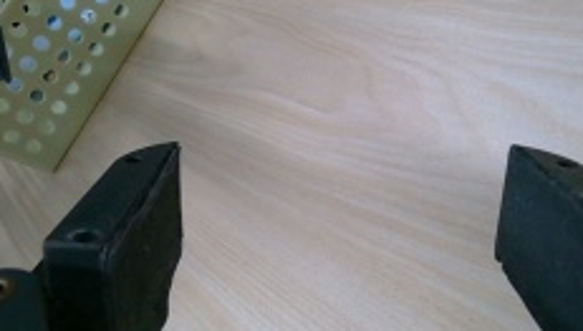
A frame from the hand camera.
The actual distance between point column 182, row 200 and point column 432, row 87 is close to 13.4 cm.
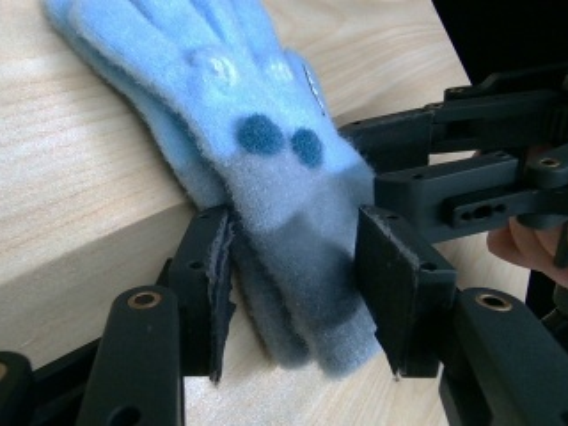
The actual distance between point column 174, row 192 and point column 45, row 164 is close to 3.3 cm.
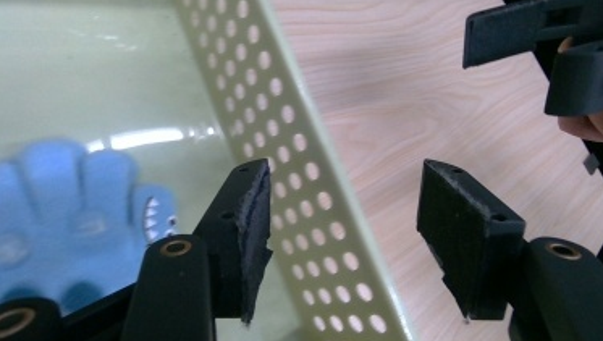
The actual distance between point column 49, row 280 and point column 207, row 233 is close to 10.9 cm.
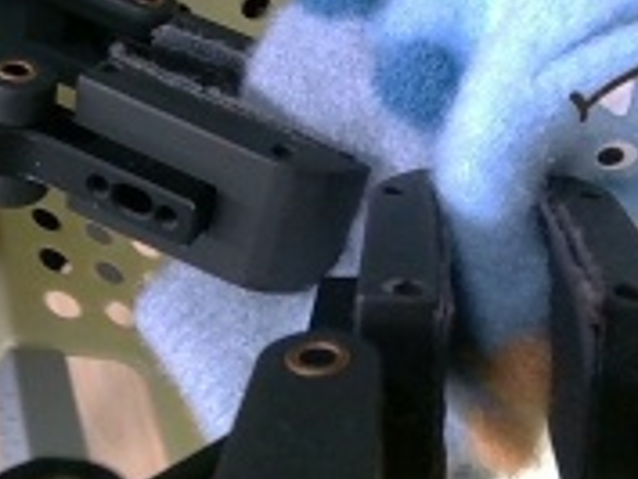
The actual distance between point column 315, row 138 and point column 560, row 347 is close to 4.2 cm.
